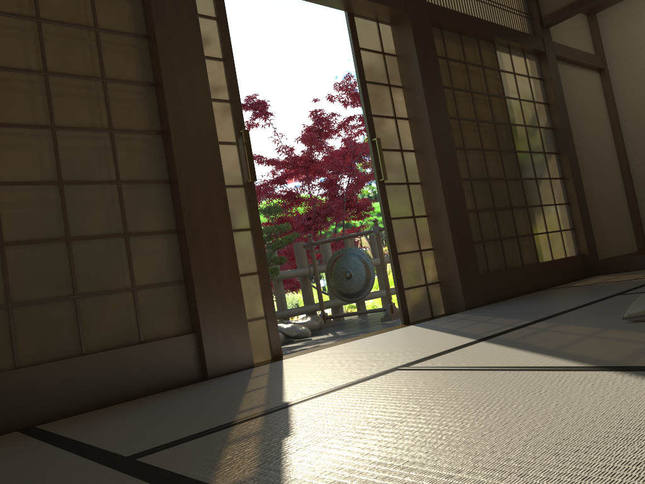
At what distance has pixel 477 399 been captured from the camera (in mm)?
1352

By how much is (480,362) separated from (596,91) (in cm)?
551

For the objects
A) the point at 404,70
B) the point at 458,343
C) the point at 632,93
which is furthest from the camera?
the point at 632,93

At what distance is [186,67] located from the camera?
2.83 m

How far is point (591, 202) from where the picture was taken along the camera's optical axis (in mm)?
5692

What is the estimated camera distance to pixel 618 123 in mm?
6308

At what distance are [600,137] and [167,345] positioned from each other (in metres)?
5.41

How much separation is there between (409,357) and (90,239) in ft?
4.83

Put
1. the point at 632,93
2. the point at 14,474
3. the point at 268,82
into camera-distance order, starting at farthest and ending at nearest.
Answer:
the point at 268,82 > the point at 632,93 > the point at 14,474

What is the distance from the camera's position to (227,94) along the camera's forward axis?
10.5 feet

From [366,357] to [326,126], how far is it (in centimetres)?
577

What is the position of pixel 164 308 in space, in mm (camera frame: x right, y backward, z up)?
(-745, -2639, -314)

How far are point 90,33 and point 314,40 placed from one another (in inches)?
358

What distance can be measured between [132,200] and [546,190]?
3.92 meters

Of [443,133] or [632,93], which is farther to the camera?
[632,93]

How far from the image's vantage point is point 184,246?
2.69 m

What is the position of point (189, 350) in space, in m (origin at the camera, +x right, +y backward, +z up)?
(-0.62, -2.63, -0.51)

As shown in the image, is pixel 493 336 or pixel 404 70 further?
pixel 404 70

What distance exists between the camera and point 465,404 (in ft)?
4.33

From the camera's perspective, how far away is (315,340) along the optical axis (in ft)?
15.8

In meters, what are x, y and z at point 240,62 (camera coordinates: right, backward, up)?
(-1.55, -10.62, 3.42)

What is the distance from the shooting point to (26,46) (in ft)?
8.02

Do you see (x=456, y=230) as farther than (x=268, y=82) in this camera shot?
No
